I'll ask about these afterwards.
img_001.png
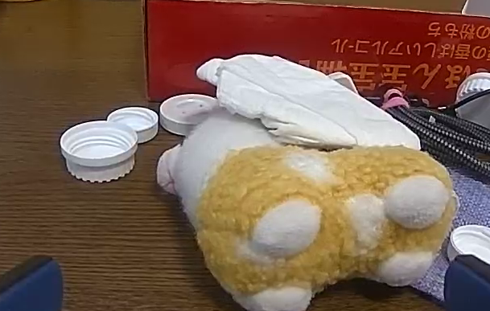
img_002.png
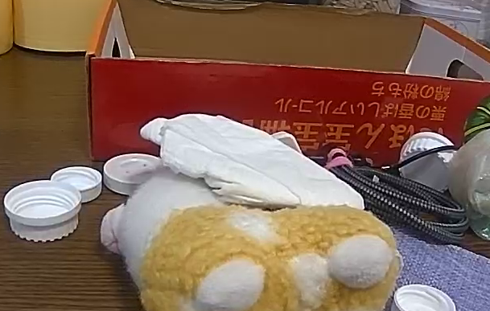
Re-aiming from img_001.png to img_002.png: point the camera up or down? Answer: Up
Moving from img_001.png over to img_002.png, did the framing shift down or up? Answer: Up
